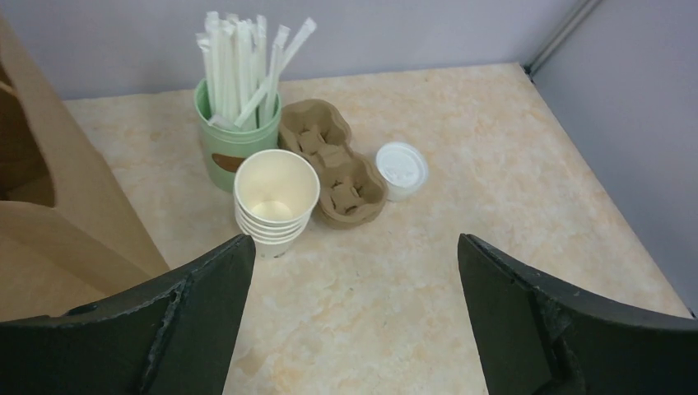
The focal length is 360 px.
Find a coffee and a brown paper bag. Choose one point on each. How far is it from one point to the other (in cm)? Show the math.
Coffee: at (402, 169), depth ≈ 59.4 cm
Brown paper bag: at (66, 205), depth ≈ 20.3 cm
Offset across the image ≈ 25.1 cm
Depth offset = 59.4 − 20.3 = 39.1 cm
Total distance = √(offset across the image² + depth offset²) = √(25.1² + 39.1²) = 46.5 cm
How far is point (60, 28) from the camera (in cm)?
46.9
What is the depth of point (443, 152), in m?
0.698
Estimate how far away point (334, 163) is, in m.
0.530
